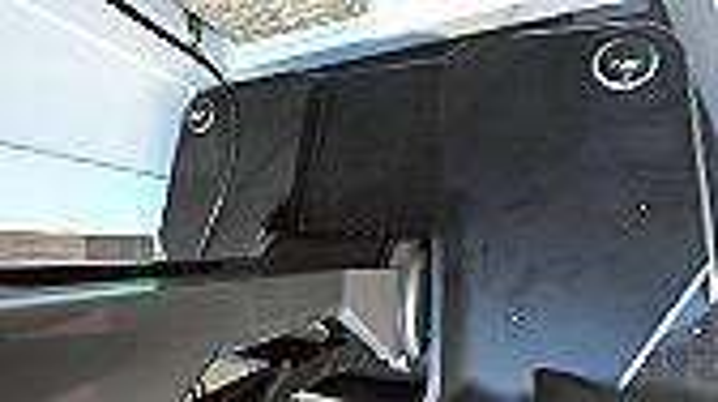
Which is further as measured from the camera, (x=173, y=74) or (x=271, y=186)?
(x=173, y=74)

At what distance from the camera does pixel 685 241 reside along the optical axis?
0.332m

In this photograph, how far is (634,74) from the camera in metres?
0.370

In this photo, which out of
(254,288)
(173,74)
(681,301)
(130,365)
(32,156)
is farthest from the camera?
(173,74)

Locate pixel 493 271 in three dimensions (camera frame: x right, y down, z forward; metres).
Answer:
(0.149, 0.069, 0.384)

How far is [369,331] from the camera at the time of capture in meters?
0.280

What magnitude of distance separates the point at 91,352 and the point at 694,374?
0.760 metres

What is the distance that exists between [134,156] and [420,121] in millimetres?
474

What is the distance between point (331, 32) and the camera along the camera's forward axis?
75.2cm

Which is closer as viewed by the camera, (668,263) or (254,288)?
(254,288)

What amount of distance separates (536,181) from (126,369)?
39.0 centimetres

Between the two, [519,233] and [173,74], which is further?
[173,74]

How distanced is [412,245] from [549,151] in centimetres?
18.0

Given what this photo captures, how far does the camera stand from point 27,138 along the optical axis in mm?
492

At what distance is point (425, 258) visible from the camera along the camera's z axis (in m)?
0.360

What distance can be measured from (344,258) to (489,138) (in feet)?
0.702

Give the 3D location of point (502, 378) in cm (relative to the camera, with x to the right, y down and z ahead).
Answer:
(14.8, 16.8, 35.9)

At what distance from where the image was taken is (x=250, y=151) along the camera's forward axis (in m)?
0.547

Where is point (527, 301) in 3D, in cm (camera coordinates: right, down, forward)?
(17.6, 9.5, 36.7)

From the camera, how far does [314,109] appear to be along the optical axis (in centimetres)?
54.4

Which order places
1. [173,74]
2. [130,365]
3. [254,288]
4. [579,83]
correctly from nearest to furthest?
[130,365] → [254,288] → [579,83] → [173,74]

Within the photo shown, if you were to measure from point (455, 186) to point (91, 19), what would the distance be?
0.580 meters

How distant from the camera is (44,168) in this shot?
1.679ft
